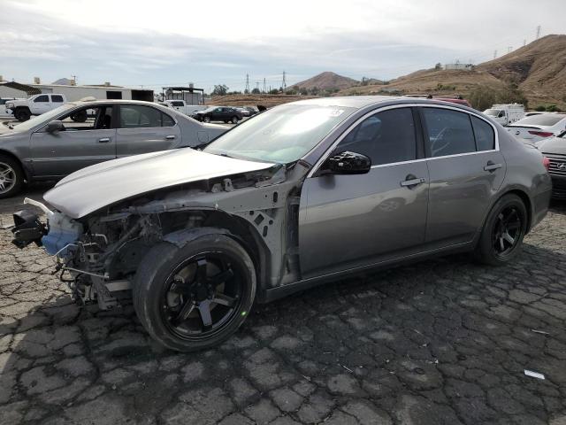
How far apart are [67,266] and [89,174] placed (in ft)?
3.13

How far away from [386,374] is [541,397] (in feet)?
2.90

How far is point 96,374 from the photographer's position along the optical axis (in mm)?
2719

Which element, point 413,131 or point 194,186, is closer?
point 194,186

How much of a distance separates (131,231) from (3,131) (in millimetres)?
6105

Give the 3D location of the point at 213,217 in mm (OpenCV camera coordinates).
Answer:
(-471, 33, 3068)

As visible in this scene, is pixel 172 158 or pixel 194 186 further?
pixel 172 158

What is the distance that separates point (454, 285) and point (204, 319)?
2432 millimetres

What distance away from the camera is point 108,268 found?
285cm

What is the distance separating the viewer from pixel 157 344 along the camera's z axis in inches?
120

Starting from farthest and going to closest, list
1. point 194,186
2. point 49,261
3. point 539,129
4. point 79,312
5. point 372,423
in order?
point 539,129 > point 49,261 > point 79,312 > point 194,186 > point 372,423

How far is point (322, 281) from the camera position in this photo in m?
3.41

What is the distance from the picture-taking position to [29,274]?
4145mm

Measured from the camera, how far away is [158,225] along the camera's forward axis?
291 cm

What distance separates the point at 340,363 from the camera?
2895 mm

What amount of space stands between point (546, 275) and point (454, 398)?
8.33 feet

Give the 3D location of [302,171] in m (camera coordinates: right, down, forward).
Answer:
(0.14, -0.29, 3.18)

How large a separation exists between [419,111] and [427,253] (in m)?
1.25

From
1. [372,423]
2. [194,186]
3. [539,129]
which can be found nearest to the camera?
[372,423]

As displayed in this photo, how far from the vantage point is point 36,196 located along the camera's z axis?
7.49 m

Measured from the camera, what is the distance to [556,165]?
289 inches

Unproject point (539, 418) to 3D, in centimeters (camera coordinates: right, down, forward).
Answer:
(140, 112, 247)

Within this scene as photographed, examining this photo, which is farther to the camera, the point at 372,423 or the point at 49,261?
the point at 49,261
